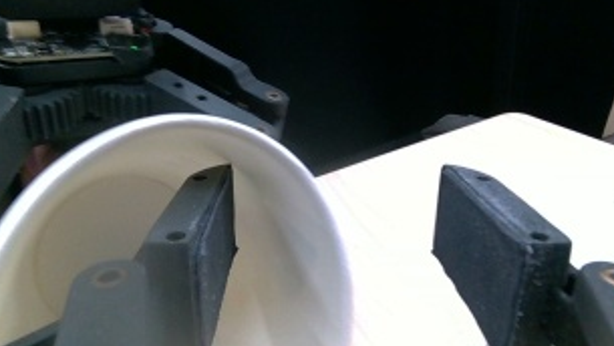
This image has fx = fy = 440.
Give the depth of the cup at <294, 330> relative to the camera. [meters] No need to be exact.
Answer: About 0.12 meters.
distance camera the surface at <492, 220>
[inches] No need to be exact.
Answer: 3 inches from the camera.
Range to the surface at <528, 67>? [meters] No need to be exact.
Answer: 1.19 meters or so.
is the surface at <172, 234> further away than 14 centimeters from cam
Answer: no
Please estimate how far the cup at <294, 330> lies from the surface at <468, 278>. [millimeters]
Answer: About 57 millimeters, straight-line.
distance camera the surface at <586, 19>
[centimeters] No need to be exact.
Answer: 114 centimeters from the camera.
